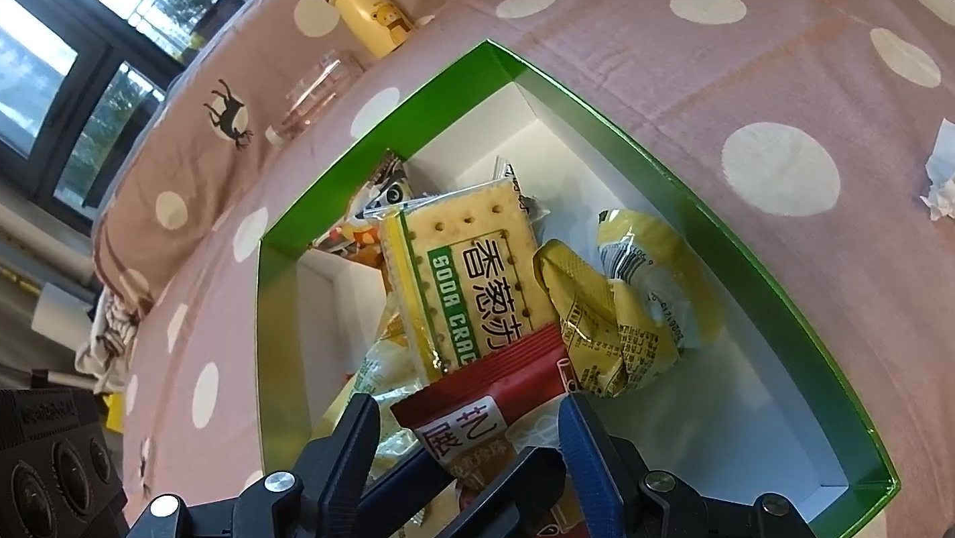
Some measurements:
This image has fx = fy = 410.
Tell me how wide the yellow wrapper at x=619, y=349 is. In centimeters, please. Just the number.
3.0

Checking: how far is the yellow wrapper at x=619, y=349 from my camera right now in centimeters? Just the number.
13.4

